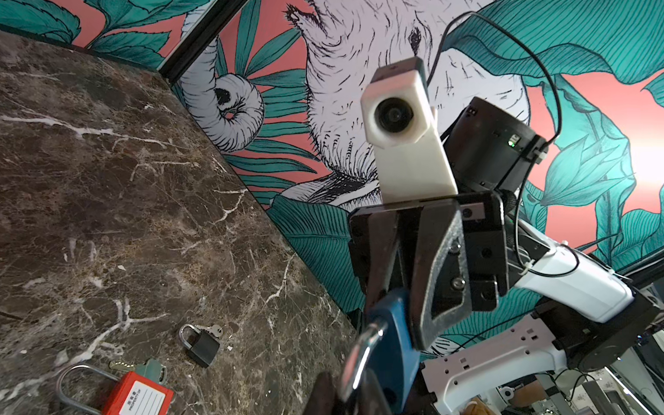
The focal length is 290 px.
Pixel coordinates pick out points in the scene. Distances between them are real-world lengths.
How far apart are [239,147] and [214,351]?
1.673 ft

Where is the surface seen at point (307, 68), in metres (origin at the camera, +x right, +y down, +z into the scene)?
(-0.055, -0.298, 0.686)

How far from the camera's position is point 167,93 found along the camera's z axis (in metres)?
0.637

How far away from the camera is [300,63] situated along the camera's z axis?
0.686m

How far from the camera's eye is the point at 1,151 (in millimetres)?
306

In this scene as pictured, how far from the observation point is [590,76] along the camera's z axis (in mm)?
585

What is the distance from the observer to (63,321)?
0.264m

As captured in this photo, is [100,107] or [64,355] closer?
[64,355]

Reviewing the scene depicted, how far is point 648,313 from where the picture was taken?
12.67 inches

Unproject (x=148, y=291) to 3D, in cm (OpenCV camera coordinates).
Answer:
(-21.1, 9.1, 34.2)

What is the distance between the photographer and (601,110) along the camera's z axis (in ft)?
1.950

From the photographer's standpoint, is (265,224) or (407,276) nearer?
(407,276)

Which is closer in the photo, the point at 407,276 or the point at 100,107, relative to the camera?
the point at 407,276

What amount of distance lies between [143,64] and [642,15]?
101.8 cm

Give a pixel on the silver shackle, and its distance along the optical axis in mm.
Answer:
(359,358), 87 mm

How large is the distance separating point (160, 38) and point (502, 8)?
71.0 centimetres

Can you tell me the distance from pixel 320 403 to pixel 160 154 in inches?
20.89

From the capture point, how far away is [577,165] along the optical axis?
0.625 m
